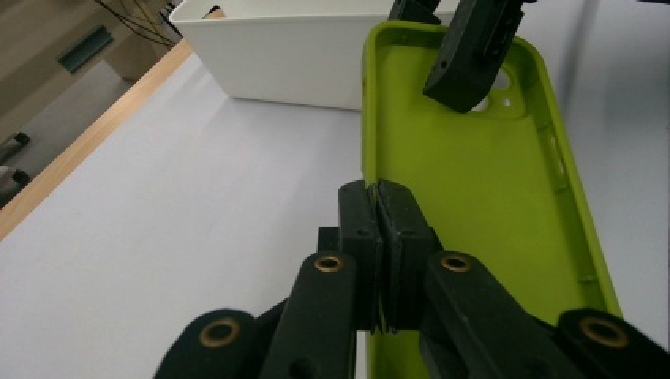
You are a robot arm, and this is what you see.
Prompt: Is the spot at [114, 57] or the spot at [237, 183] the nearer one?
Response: The spot at [237, 183].

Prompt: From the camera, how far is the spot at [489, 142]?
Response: Around 4.7 inches.

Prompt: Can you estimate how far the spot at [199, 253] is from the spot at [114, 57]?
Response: Around 76.7 inches.

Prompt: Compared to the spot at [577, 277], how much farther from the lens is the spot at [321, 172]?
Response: Around 7.1 inches.

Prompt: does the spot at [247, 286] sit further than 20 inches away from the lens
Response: No.

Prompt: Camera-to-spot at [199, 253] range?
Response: Around 10.4 inches.

